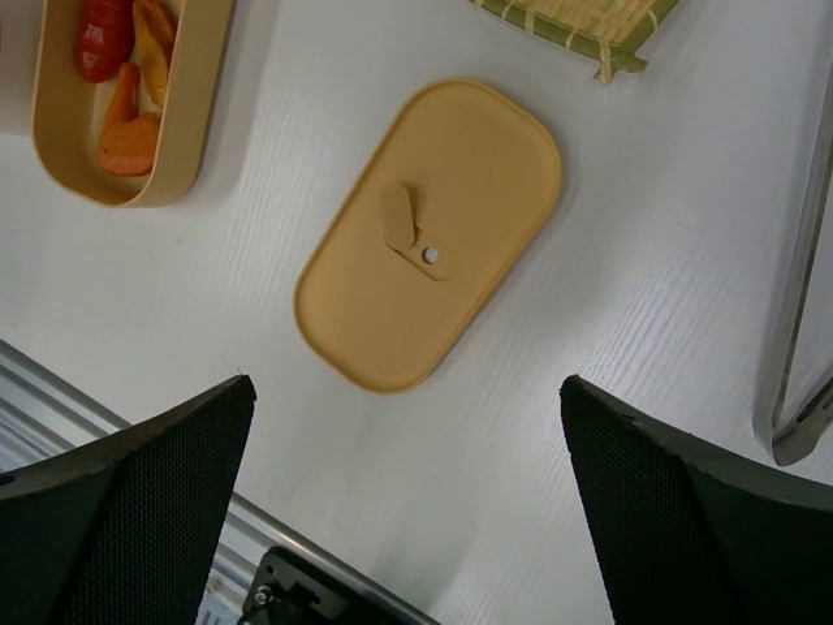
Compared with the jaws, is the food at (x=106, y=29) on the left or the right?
left
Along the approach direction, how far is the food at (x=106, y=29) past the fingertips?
256 mm
